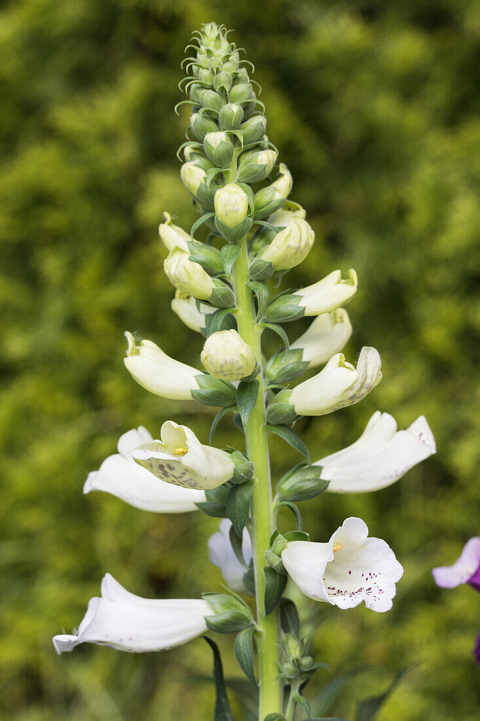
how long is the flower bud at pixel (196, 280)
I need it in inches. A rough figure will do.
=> ~1 inch
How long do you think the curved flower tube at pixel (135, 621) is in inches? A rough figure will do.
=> ~2 inches
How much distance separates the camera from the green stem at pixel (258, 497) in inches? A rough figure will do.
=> ~12 inches
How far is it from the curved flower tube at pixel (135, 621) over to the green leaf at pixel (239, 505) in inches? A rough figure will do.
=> ~2 inches
